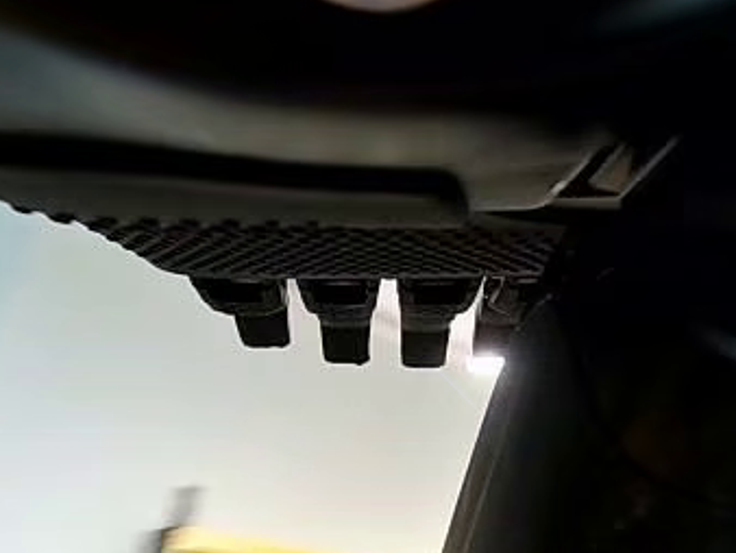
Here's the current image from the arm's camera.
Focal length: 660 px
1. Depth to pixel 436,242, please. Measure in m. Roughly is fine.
0.08 meters
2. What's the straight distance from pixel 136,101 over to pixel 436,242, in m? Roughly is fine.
0.03 meters
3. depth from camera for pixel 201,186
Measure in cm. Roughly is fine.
6 centimeters
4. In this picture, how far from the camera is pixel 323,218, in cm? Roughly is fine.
7 centimeters
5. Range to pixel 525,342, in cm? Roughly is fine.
6 centimeters
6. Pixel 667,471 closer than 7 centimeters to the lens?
yes
